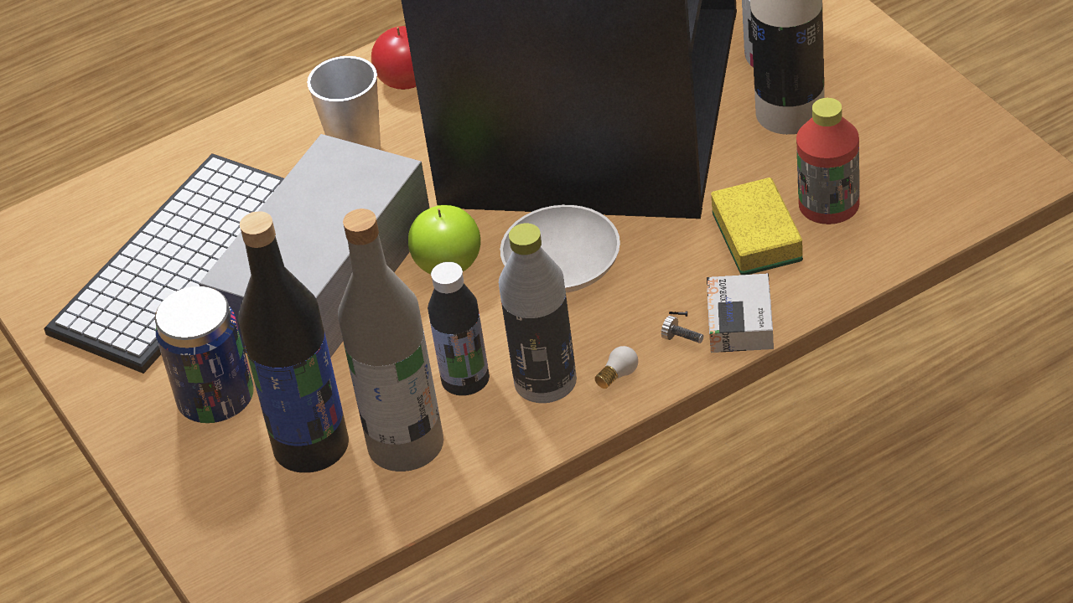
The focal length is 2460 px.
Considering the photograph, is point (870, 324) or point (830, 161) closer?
point (830, 161)

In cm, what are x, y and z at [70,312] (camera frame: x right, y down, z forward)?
(-48.8, 1.2, 257.3)

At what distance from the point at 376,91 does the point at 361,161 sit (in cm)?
11.0

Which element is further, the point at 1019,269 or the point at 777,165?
the point at 1019,269

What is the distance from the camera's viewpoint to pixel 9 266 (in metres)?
2.656

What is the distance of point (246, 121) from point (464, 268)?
38.6 cm

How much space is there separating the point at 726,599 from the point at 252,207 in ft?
2.807

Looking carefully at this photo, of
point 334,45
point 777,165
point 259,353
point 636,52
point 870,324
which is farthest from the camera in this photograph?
point 334,45

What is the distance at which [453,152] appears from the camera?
2.591 metres

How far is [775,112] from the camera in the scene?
104.88 inches

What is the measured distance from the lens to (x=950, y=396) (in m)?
3.313

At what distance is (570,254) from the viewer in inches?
101.43

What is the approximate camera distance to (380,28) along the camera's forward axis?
400.5 cm

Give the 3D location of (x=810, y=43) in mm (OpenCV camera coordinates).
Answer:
(290, -274, 2599)

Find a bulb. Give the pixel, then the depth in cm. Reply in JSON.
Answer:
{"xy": [617, 366], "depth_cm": 242.9}

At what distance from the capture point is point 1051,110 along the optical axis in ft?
12.141

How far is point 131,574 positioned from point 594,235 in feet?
3.229

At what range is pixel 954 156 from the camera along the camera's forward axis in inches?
103.54

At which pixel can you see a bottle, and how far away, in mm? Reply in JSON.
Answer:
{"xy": [289, 357], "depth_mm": 2287}
